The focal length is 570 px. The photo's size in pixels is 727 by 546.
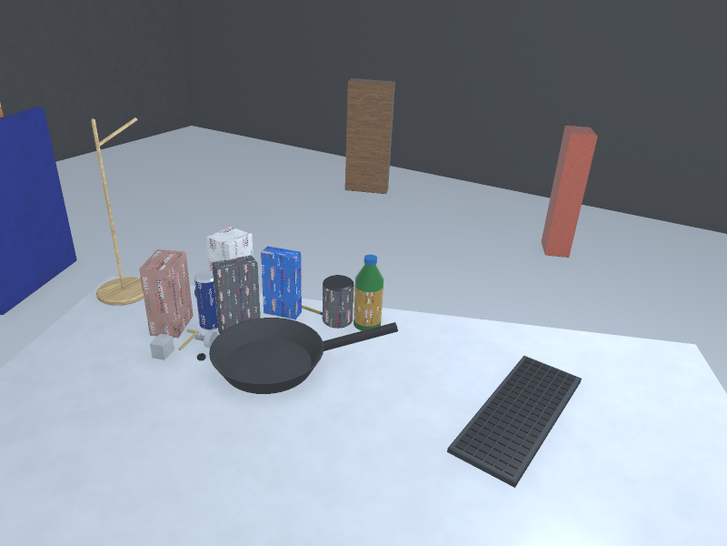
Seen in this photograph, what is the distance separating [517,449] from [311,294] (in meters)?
1.961

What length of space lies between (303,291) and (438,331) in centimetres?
161.8

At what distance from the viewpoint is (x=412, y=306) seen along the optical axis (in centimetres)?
283.3

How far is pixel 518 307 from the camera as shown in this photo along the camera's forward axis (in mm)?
2869

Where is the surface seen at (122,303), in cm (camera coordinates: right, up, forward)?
(-59.9, -7.6, 141.4)

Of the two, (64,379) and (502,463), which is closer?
(502,463)

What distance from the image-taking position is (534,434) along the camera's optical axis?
1053 mm

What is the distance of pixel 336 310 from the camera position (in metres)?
1.340

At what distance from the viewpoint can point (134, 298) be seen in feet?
4.682

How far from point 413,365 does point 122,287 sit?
0.776m

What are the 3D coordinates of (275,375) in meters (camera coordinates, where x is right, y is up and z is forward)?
(-0.184, -0.215, 1.194)

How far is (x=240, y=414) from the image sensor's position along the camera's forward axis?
109.2cm

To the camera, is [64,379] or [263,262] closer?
[64,379]

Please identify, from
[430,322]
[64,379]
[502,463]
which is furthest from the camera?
[430,322]

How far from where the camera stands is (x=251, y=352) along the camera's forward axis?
1261 millimetres

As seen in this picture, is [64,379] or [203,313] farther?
[203,313]

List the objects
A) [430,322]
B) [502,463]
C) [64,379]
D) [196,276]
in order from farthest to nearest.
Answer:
[430,322] > [196,276] > [64,379] > [502,463]

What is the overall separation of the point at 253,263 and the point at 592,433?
773mm

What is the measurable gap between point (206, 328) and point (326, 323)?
11.06 inches

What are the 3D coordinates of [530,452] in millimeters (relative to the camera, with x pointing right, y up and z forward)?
(298, -321, 1017)

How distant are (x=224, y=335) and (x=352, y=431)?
378 mm

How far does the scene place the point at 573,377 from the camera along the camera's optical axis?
3.971 ft

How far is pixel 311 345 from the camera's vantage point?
126.7 centimetres
